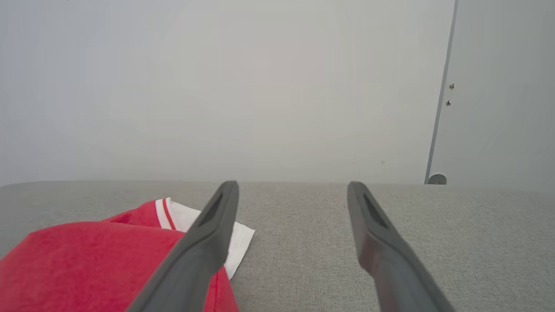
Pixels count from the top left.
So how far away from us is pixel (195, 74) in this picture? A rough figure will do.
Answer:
0.61 m
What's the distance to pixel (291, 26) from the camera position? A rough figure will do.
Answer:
0.55 m
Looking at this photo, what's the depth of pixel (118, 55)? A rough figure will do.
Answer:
0.61 m
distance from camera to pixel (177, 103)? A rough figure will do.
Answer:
0.64 m
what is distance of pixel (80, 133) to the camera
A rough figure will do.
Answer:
0.70 m
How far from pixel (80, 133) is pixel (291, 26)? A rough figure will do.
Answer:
0.57 m
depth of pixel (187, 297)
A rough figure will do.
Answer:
0.07 m
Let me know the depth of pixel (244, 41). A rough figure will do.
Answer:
0.57 m
